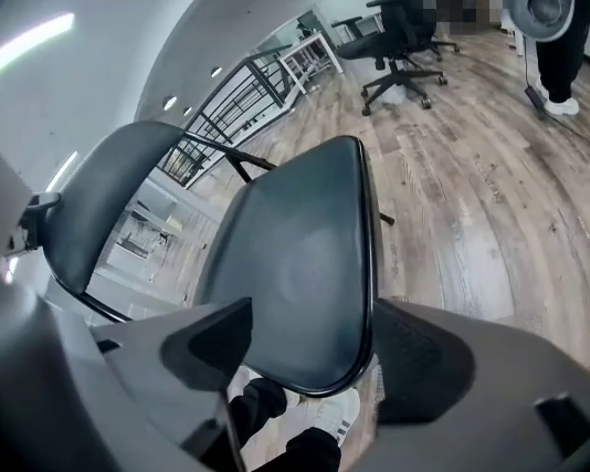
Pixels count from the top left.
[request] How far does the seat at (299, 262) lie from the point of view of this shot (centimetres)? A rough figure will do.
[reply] approximately 20 cm
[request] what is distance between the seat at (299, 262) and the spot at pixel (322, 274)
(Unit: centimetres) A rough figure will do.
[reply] approximately 4 cm
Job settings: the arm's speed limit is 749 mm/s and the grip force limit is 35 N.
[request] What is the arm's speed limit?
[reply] The arm's speed limit is 749 mm/s.
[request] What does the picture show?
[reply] A gripper's two jaws are in front of a black padded folding chair on a wood-look floor, with office chairs, a white table and people's legs also in view.
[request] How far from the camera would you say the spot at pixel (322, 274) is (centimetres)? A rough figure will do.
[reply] approximately 17 cm
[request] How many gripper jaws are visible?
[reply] There are two gripper jaws visible.
